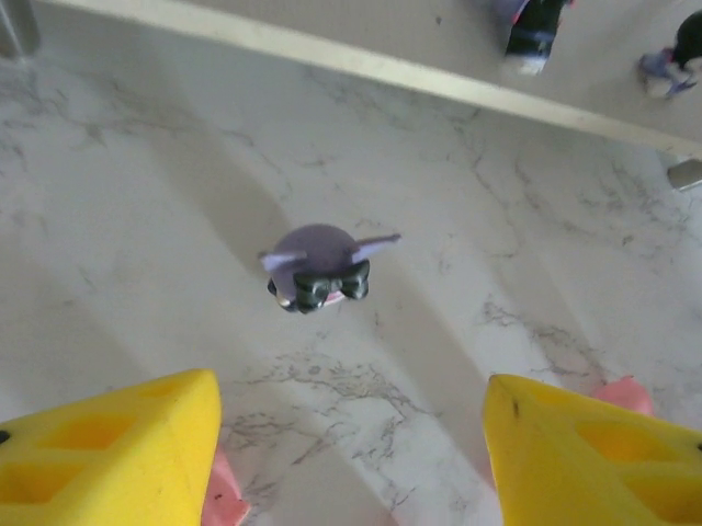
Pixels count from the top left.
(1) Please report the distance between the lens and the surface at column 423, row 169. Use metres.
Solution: 0.257 m
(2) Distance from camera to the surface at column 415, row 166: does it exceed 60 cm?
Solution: no
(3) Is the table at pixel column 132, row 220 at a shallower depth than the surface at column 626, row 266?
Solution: yes
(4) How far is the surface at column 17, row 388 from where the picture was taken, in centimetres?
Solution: 15.8 cm
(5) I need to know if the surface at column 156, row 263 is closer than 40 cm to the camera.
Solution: yes
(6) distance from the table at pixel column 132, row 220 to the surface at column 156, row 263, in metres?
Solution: 0.022 m
